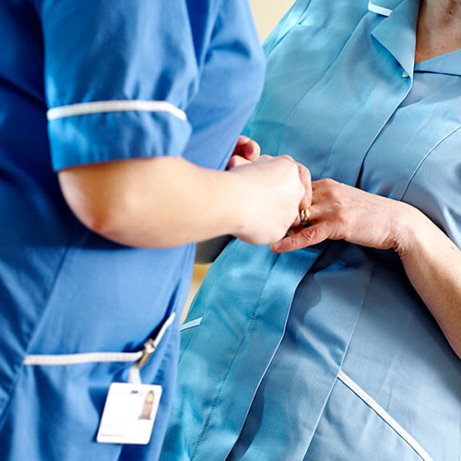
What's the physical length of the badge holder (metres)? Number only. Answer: 0.16
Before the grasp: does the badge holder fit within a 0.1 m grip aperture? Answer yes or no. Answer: yes
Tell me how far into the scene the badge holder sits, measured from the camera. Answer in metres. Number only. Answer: 1.06
